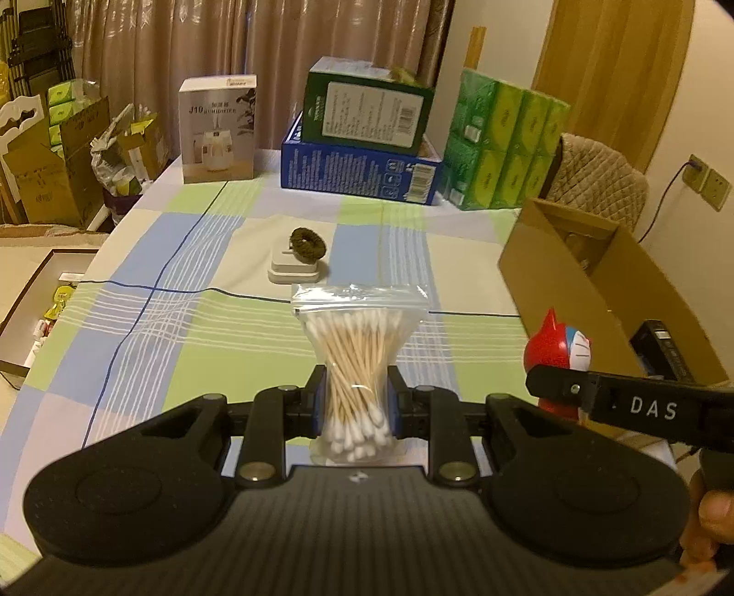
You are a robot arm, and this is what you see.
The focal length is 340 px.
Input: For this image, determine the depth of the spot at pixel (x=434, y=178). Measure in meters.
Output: 0.57 meters.
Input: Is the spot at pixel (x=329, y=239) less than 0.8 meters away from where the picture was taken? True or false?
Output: True.
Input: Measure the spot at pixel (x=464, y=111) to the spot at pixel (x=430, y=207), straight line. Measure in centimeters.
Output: 19 centimeters.
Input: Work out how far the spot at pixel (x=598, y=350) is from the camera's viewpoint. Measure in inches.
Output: 11 inches.
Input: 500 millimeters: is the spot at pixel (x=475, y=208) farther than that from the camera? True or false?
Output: True.
